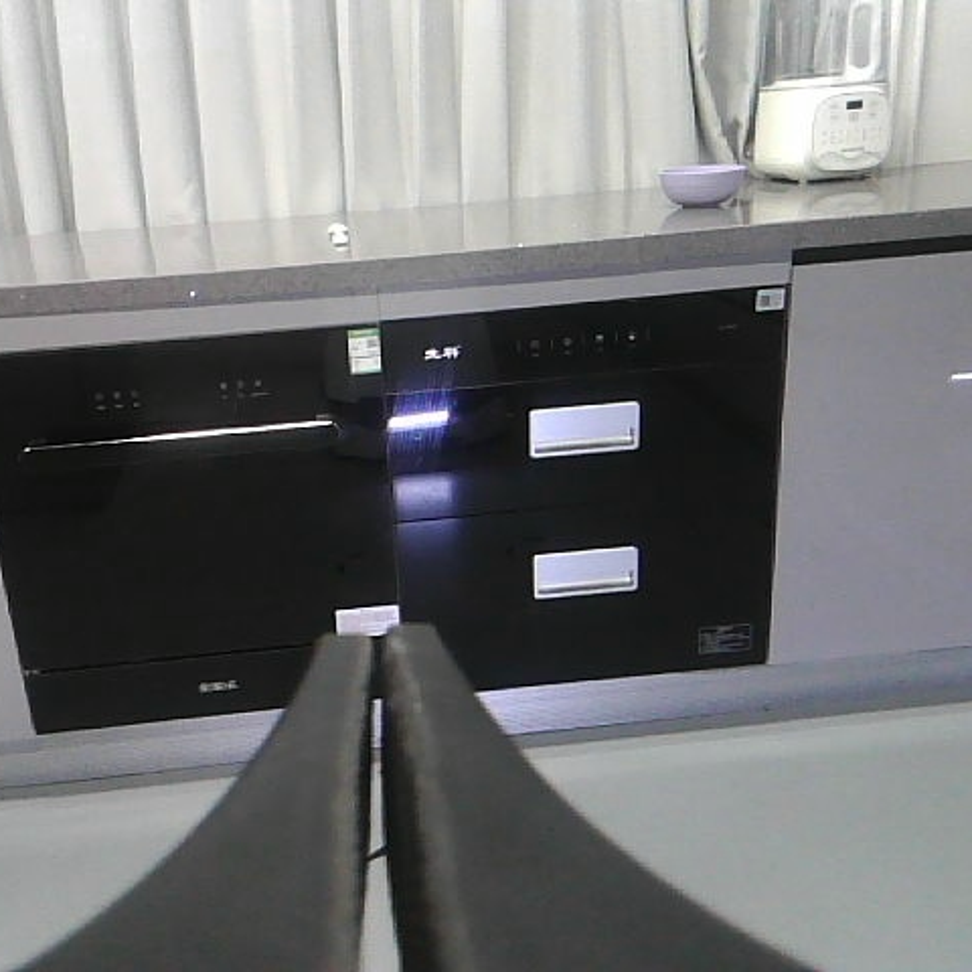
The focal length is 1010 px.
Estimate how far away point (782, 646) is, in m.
1.66
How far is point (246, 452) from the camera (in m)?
1.47
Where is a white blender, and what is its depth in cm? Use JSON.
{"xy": [823, 126], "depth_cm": 178.8}
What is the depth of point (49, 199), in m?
1.99
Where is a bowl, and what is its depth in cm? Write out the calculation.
Location: (687, 183)
Edges: (661, 185), (740, 185)
Span in pixels = 740 - 661 = 79 px
True span ≈ 11.8 cm
Depth = focal length × true span / span in pixels = 1010 × 11.8 / 79 = 150.9 cm
